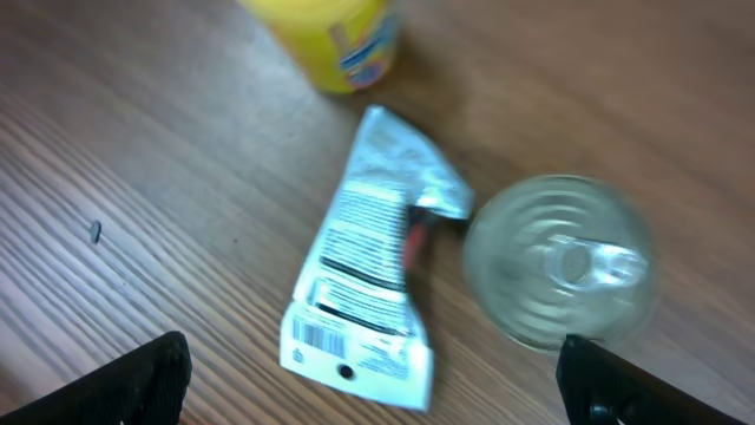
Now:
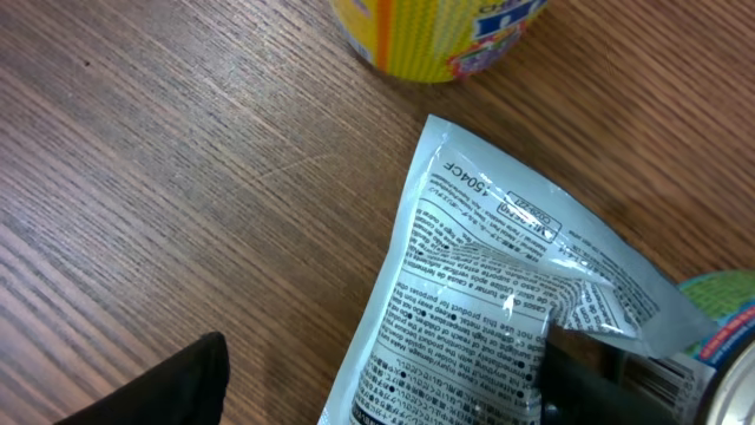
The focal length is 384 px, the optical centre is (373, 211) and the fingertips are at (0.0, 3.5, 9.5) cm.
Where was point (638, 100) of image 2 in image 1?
[468, 95]
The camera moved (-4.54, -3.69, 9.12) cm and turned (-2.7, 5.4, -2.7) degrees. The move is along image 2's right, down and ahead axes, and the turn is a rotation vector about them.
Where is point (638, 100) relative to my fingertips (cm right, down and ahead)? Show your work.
Same point in image 1: (468, 95)
Lens distortion: small
Corrected for the turn = (468, 95) rotated by (2.7, -5.4, 2.7) degrees = (437, 81)
Parallax in x = 437 - 638 = -201 px
Pixels from centre = 437 - 373 = 64 px
Depth = (focal length * move right - pixels from centre * move ahead) / parallax = (384 * (-4.54) - 64 * 9.12) / (-201) = (-1743.36 - 583.68) / (-201) = -2327.04 / (-201) = 11.6 cm
Right of the camera = (x - centre x) * depth / focal length = (638 - 373) * 11.6 / 384 = 8.0 cm
Down from the camera = (y - centre y) * depth / focal length = (100 - 211) * 11.6 / 384 = -3.4 cm
From the fingertips = (right, down, depth) - fingertips = (8.0, -3.4, 11.6) - (0.0, 3.5, 9.5) = (8.0, -6.9, 2.1) cm
If I closed now, would that point be between the fingertips? no
